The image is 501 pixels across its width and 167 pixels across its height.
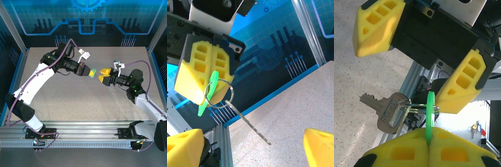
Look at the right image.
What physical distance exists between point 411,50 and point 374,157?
0.146m

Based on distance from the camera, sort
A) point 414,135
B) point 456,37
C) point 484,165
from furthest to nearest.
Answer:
point 456,37, point 414,135, point 484,165

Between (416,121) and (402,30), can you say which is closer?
(402,30)

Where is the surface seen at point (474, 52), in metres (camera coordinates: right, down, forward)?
(0.050, -0.027, 0.143)

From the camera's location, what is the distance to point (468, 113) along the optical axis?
81.8 cm

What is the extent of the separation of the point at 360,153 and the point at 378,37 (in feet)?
1.129

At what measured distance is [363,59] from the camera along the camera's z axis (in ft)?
1.533

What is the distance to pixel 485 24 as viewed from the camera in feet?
0.683

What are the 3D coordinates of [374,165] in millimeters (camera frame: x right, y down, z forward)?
(-15, 28, 59)

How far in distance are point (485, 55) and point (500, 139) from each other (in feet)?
11.414

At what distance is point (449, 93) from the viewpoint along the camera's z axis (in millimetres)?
123

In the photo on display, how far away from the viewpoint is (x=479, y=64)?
0.140 meters

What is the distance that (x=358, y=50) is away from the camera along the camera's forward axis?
0.127m

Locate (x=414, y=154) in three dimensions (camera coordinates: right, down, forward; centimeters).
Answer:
(-0.1, 2.8, 6.7)

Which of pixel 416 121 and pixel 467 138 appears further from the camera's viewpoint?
pixel 467 138

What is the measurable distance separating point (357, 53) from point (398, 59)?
1.441ft

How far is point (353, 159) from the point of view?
0.386 m

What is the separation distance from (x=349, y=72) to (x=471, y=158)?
0.421 m

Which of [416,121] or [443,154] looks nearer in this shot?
[443,154]

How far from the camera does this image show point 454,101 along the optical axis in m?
0.123

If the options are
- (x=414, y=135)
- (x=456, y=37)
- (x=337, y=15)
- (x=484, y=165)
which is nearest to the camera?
(x=484, y=165)

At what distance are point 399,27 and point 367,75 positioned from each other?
0.316 m

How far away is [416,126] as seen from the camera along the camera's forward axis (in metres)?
0.537
